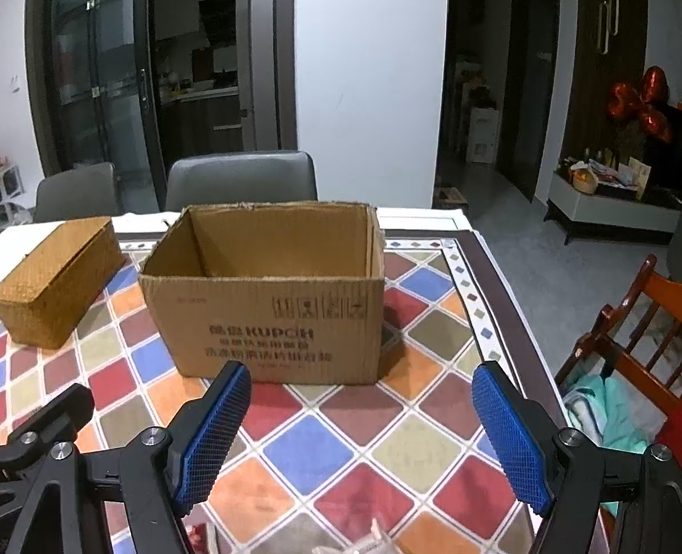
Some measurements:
Q: Tell me the distance from the camera to the spot at 78,411.
A: 0.11 m
Q: If you stretched a string from the spot at 221,100 straight to the spot at 543,270, how long would it be?
A: 3.13 m
Q: Depth to the spot at 649,225, please.
A: 1.81 m
